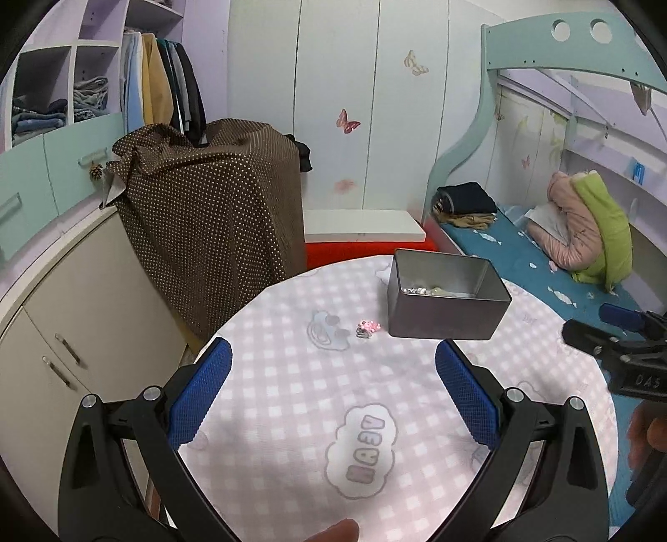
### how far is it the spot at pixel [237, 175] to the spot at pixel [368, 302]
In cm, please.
43.8 cm

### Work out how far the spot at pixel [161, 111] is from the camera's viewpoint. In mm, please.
653 mm

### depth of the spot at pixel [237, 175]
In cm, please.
55.3 cm

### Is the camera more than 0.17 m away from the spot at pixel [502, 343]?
yes

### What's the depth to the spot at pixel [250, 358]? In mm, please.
262 mm

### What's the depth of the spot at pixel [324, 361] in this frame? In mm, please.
265 mm

